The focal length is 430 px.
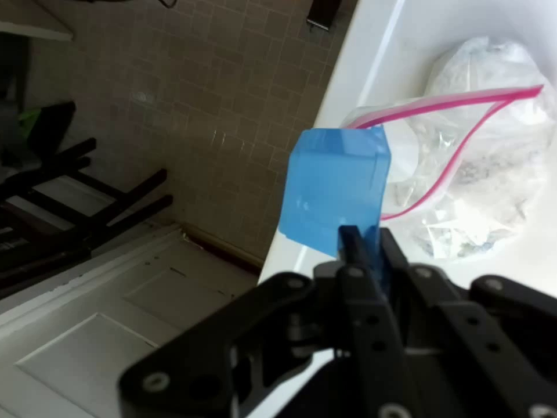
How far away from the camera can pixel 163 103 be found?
4.965 feet

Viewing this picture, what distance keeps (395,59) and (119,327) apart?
998mm

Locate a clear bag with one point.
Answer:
(496, 142)

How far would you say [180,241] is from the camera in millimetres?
1603

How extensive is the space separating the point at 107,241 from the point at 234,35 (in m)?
0.763

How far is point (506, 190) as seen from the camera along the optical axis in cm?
37.5

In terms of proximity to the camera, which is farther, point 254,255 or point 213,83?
point 254,255

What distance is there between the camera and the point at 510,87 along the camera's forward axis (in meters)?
0.339

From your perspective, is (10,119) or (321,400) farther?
(10,119)

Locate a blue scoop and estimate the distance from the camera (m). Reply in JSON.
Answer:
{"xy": [331, 186], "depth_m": 0.168}

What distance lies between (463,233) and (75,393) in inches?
34.36

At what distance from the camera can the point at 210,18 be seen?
1375 mm

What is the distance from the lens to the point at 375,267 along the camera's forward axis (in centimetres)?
14.8

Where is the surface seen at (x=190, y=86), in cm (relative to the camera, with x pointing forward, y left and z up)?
(146.4, 30.1, 42.1)

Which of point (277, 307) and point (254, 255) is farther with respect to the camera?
point (254, 255)

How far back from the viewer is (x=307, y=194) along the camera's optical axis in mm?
173

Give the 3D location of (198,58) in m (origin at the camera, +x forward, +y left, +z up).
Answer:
(1.429, 0.268, 0.502)

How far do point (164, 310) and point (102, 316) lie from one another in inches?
6.76

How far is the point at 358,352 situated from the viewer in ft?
0.282
